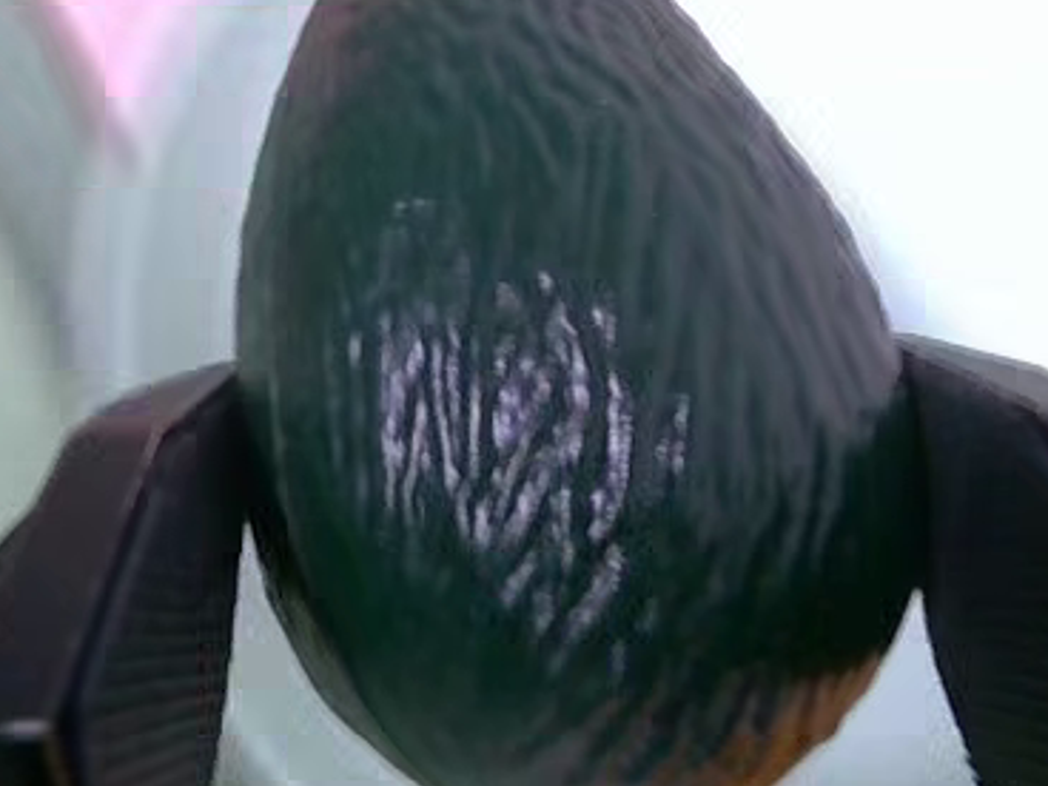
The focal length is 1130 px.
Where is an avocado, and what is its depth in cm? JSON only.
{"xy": [556, 354], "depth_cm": 7.6}
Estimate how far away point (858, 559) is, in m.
0.080
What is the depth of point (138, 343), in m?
0.166
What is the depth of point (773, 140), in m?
0.093
